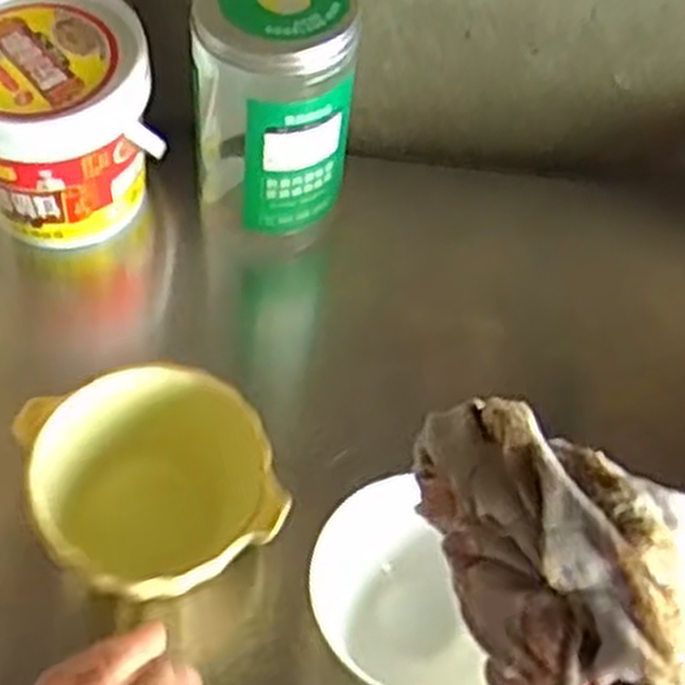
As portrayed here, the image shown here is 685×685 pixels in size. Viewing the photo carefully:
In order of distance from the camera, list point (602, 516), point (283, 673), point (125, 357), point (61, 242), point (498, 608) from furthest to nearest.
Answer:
point (125, 357) > point (61, 242) > point (283, 673) > point (498, 608) > point (602, 516)

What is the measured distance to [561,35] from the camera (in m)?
0.686

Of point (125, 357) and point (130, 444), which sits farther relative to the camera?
point (125, 357)

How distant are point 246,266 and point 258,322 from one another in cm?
5.6

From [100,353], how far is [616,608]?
53.1 centimetres

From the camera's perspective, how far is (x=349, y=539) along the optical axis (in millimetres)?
531

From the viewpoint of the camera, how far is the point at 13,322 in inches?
31.06

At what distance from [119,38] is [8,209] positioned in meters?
0.133

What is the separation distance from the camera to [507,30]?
68.4cm

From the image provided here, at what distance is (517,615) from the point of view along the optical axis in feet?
1.156

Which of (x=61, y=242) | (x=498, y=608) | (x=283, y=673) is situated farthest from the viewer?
(x=61, y=242)

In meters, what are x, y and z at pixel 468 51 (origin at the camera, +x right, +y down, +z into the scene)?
(0.087, -0.200, 0.698)

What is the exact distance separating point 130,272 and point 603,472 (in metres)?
0.484

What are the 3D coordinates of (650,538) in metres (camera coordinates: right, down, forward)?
(0.095, 0.060, 0.320)

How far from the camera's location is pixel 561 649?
1.140ft

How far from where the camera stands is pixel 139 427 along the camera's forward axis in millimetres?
561

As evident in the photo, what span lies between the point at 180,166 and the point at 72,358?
175 millimetres

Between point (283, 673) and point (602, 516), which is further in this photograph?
point (283, 673)

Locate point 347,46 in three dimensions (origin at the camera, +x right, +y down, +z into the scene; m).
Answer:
(0.003, -0.173, 0.591)

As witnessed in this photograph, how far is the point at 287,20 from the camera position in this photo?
1.882 feet

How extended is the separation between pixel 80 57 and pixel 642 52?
1.228 feet

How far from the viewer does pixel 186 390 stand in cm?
56.1
